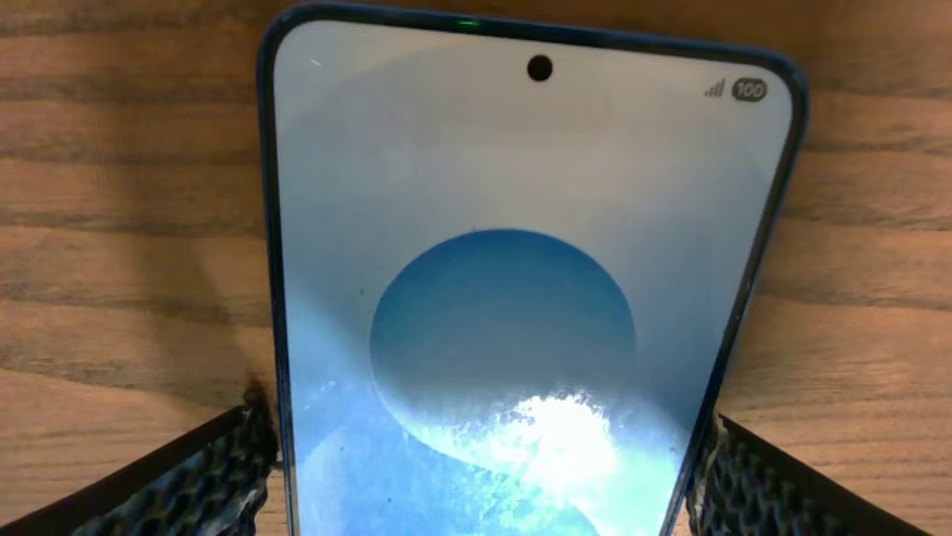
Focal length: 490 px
Getting the TCP in line with the phone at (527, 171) takes 0.8 centimeters right and 5.4 centimeters up.
